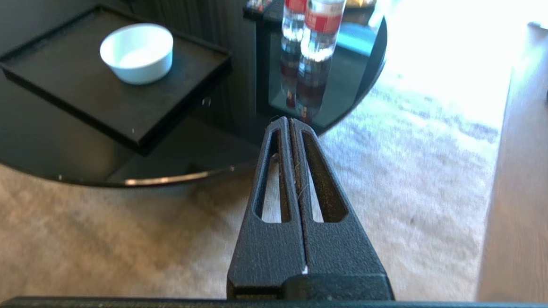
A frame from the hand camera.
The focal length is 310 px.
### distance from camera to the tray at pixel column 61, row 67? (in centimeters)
Roughly 54.2 cm

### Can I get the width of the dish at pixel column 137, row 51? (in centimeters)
Roughly 12.2 cm

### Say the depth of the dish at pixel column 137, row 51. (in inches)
Roughly 22.2 in

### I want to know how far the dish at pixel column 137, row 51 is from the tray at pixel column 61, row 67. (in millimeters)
Roughly 133 mm

